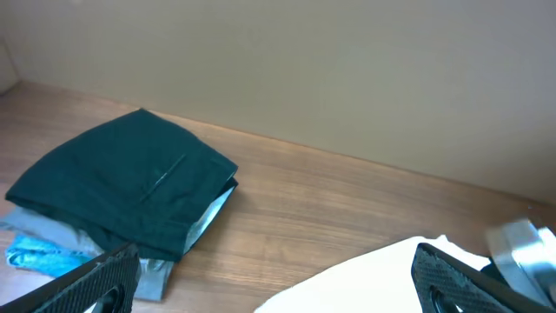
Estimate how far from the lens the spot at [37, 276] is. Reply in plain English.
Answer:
About 42.9 cm from the camera.
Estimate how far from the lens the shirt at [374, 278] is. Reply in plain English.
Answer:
About 57.1 cm from the camera.
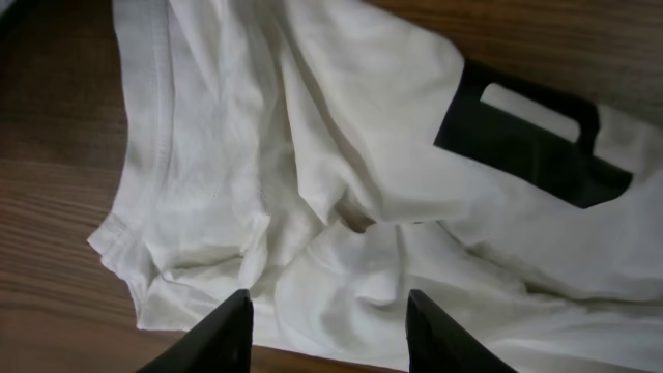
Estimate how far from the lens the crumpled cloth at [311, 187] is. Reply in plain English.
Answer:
About 16.9 cm from the camera.
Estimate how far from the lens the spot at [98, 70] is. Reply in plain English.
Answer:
About 16.0 cm from the camera.
